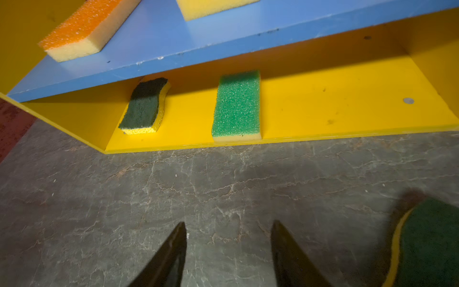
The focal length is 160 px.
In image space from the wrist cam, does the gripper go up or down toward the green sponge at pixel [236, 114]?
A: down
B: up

B

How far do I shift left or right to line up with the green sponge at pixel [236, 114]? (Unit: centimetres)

Right: 1.8 cm

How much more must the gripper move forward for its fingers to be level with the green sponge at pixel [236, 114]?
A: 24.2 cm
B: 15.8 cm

B

